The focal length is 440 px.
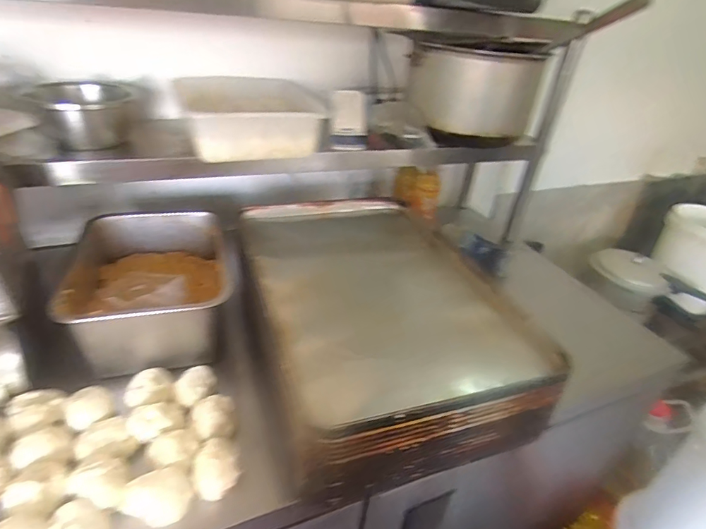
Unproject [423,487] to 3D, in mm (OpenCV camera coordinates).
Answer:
(153, 480, 941)

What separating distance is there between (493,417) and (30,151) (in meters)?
0.856

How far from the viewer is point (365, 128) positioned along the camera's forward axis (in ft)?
3.114

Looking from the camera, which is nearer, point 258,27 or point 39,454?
point 39,454

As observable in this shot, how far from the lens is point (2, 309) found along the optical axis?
573 mm

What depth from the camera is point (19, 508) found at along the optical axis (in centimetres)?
51.6

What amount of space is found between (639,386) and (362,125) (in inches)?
39.17

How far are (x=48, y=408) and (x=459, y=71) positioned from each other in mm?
979

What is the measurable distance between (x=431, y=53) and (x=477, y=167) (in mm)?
506

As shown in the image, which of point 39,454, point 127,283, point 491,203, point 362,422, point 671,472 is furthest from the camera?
point 491,203

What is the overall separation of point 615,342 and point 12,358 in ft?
4.219

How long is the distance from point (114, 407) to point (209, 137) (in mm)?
473

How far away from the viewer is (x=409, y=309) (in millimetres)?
792

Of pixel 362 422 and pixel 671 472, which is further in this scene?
pixel 671 472

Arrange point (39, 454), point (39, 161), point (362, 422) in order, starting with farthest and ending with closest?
point (39, 161) > point (39, 454) > point (362, 422)

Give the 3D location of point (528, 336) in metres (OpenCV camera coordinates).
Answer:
(0.284, 0.117, 0.709)

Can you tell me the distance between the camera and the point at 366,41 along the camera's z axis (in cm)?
109.8

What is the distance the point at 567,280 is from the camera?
3.800ft

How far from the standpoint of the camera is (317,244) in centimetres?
88.0

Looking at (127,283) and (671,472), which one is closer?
(127,283)

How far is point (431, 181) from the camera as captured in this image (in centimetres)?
118.1

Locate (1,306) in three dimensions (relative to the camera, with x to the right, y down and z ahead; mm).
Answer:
(-458, 55, 570)

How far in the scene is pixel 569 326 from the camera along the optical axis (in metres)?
1.223
